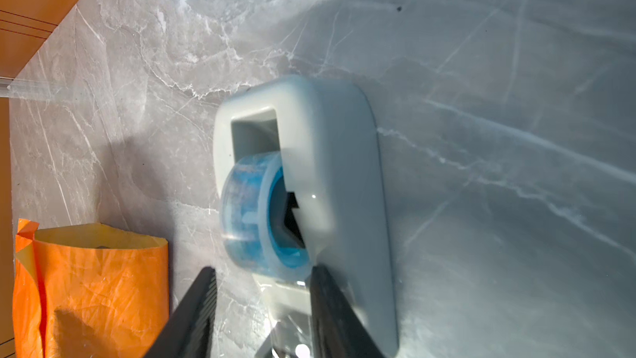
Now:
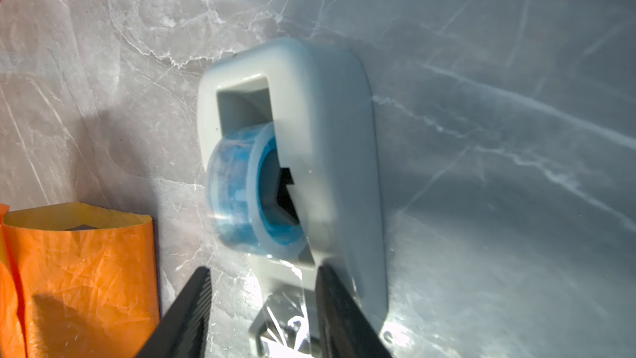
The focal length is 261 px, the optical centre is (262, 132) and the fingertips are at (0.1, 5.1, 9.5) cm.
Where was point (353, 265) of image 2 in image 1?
[358, 290]
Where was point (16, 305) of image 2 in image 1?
[39, 319]
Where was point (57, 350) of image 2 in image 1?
out of view
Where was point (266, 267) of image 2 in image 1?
[274, 292]
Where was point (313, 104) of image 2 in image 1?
[317, 134]
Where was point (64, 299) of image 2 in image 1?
[83, 316]
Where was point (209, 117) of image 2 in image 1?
[223, 144]
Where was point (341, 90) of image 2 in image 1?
[344, 122]
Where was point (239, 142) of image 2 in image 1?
[252, 168]
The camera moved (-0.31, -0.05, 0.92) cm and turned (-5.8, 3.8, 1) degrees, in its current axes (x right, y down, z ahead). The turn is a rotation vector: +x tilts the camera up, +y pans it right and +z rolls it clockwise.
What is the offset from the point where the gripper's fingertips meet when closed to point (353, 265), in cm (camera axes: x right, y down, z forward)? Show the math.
Same point in image 1: (358, 290)
Lens distortion: small
With the camera's turn undone = (358, 290) rotated by (5.8, -3.8, -1) degrees = (337, 252)
Disparity in x = 337 - 353 = -16 px
Pixels from centre = 337 - 262 = 75 px
Depth = (focal length * move right - pixels from centre * move ahead) / disparity = (261 * (-0.31) - 75 * 0.92) / (-16) = (-80.91 - 69) / (-16) = -149.91 / (-16) = 9.4 cm
Right of the camera ~ 3.3 cm
Down from the camera ~ 4.5 cm
From the fingertips = (right, down, depth) - fingertips = (3.3, 4.5, 9.4) - (0.1, 5.1, 9.5) = (3.2, -0.6, -0.1) cm
Between the fingers? maybe
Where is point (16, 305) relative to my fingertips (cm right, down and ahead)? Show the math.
Same point in image 1: (39, 319)
Lens distortion: small, but non-square pixels can throw off triangulation
Depth ~ 16.6 cm
Right of the camera ~ -15.7 cm
Down from the camera ~ 10.3 cm
From the fingertips = (right, down, depth) - fingertips = (-15.7, 10.3, 16.6) - (0.1, 5.1, 9.5) = (-15.8, 5.2, 7.1) cm
Between the fingers? no
